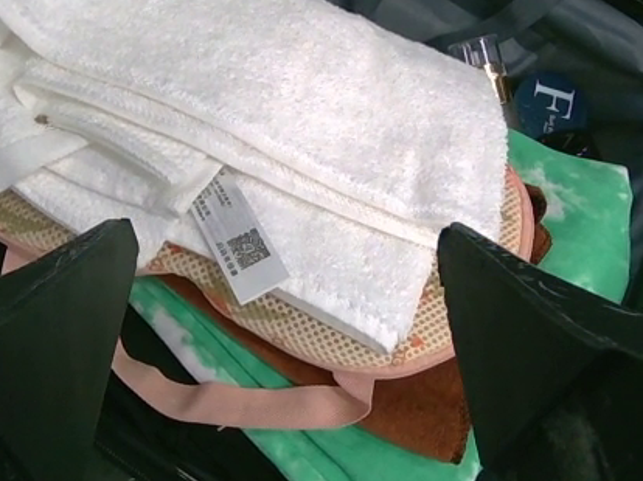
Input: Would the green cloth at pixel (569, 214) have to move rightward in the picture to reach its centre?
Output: no
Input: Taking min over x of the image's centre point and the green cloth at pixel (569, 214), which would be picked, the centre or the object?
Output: the centre
